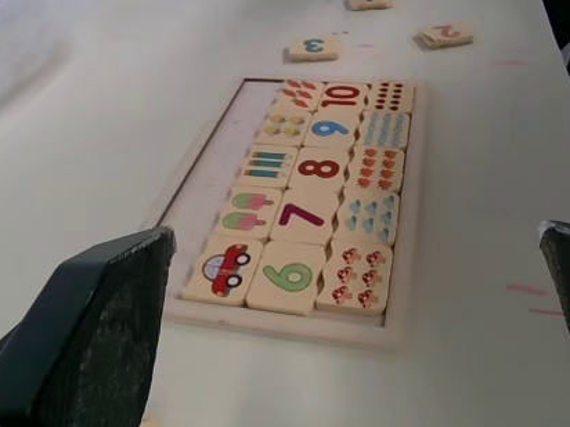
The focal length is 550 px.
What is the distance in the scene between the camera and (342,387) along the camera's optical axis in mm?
200

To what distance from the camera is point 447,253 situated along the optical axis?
9.49 inches

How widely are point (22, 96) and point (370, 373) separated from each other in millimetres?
310

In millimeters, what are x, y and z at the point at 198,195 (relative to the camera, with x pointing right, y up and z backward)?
(-44, 9, -283)

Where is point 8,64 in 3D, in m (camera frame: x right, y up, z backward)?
(-0.202, 0.109, -0.400)

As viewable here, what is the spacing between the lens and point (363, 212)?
10.22 inches

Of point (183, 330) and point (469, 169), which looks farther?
point (469, 169)

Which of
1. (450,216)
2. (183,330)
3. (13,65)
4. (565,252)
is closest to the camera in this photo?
(565,252)

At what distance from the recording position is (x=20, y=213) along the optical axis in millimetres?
288

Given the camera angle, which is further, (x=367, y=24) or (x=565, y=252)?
(x=367, y=24)

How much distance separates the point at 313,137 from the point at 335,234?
0.078 metres

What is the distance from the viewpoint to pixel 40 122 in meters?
0.353

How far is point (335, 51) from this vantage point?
1.265 ft

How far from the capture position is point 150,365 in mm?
89

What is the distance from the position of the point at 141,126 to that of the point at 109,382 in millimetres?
287

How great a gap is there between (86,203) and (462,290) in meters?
0.192

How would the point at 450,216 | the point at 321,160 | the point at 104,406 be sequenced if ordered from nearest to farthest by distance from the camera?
1. the point at 104,406
2. the point at 450,216
3. the point at 321,160

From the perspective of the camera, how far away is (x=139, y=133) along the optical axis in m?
0.334

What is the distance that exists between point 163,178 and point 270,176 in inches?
2.33

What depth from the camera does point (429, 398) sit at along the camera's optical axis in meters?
0.193

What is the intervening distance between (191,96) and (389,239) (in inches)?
7.21

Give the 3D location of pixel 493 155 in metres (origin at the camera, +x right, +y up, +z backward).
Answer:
(0.112, 0.031, -0.289)

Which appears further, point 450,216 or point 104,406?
point 450,216
